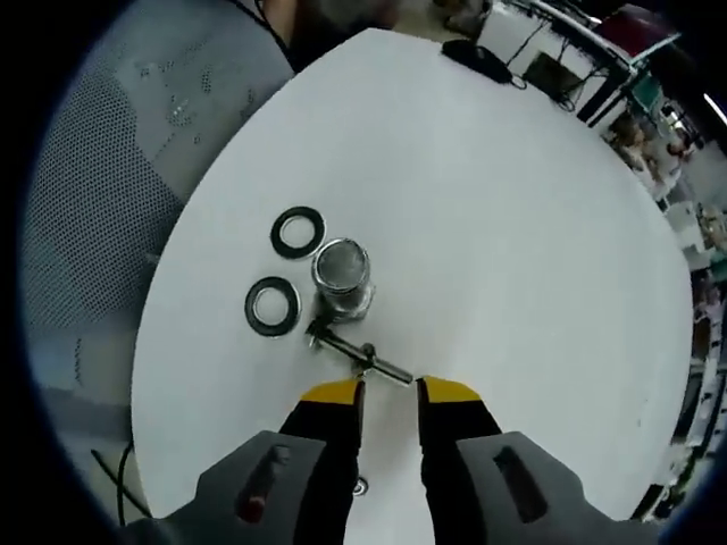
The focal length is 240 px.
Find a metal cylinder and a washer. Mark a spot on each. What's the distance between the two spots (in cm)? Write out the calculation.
Metal cylinder: at (342, 266), depth ≈ 7.4 cm
Washer: at (289, 252), depth ≈ 14.1 cm
Difference in the image plane ≈ 4.5 cm
Depth difference = 14.1 - 7.4 = 6.7 cm
Straight-line distance = sqrt(difference in the image plane^2 + depth difference^2) = sqrt(4.5^2 + 6.7^2) = 8.1 cm
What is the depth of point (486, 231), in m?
0.162
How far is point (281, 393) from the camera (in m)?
0.122
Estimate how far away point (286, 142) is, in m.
0.165
